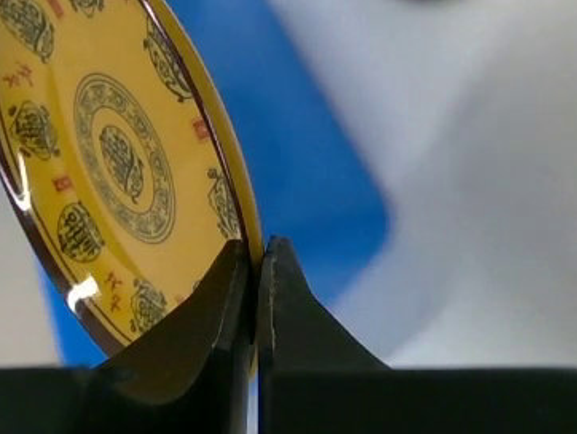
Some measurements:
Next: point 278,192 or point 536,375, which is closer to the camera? point 536,375
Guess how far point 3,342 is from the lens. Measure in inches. 37.1
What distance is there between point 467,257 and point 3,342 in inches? 31.9
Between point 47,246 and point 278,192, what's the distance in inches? 4.8
